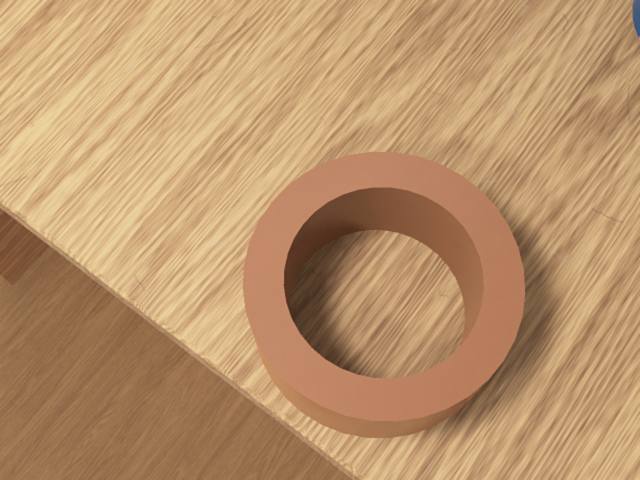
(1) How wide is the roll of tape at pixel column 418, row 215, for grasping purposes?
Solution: approximately 110 millimeters
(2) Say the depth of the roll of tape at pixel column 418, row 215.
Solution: approximately 361 millimeters
